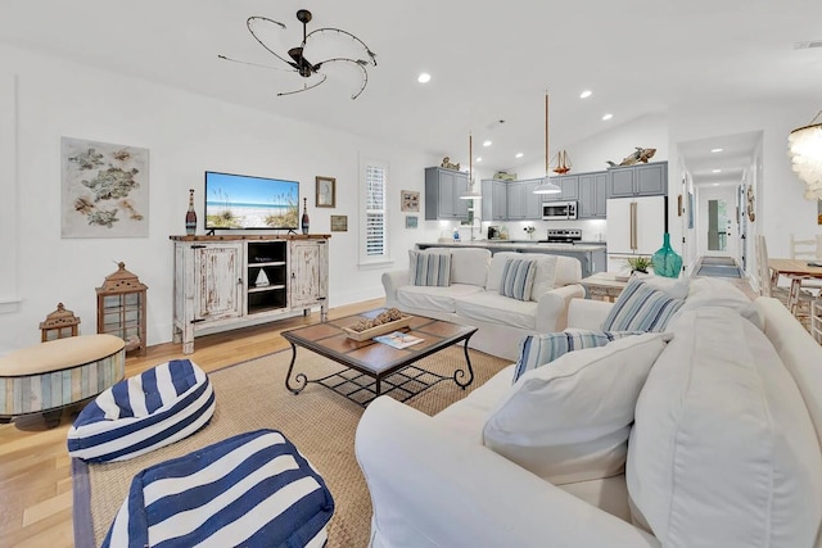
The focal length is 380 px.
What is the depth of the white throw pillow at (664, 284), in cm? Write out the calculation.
Edges: (631, 277), (690, 282)
True size ≈ 30.8 cm
Size in pixels = √((690 − 631)² + (282 − 277)²) = 59 px
Depth = focal length × true size ÷ size in pixels = 380 × 30.8 ÷ 59 = 198.4 cm
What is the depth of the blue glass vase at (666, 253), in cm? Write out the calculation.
Edges: (666, 232), (666, 277)
True size ≈ 35.4 cm
Size in pixels = 277 − 232 = 45 px
Depth = focal length × true size ÷ size in pixels = 380 × 35.4 ÷ 45 = 298.9 cm
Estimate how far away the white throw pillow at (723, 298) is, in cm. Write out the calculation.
Edges: (678, 311), (763, 327)
True size ≈ 33.9 cm
Size in pixels = √((763 − 678)² + (327 − 311)²) = 86 px
Depth = focal length × true size ÷ size in pixels = 380 × 33.9 ÷ 86 = 149.8 cm
